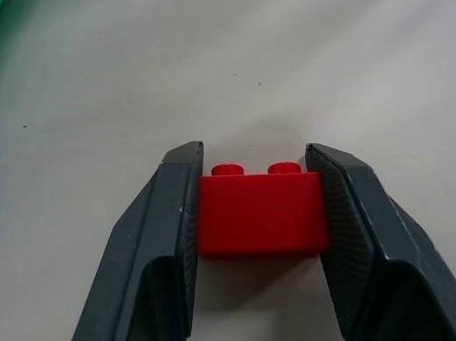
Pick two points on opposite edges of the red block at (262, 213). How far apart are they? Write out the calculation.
Actual size ~ 2.2 cm
Edge pixels: (262, 173), (262, 258)
Size in the image = 258 - 173 = 85 px
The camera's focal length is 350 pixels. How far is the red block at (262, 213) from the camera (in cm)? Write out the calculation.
Depth = focal length * actual size / size in the image = 350 * 2.2 / 85 = 9.1 cm
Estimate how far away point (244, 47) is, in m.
0.125
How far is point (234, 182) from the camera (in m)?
0.094
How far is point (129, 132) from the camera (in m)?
0.112
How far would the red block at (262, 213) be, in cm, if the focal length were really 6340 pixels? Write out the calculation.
Depth = focal length * actual size / size in the image = 6340 * 2.2 / 85 = 164.1 cm
